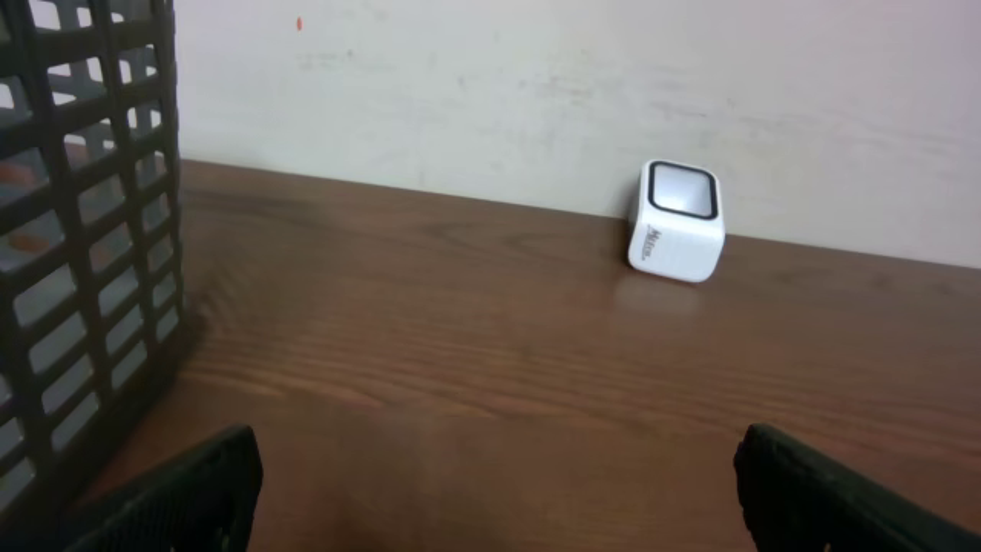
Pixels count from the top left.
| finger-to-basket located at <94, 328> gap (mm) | 206 |
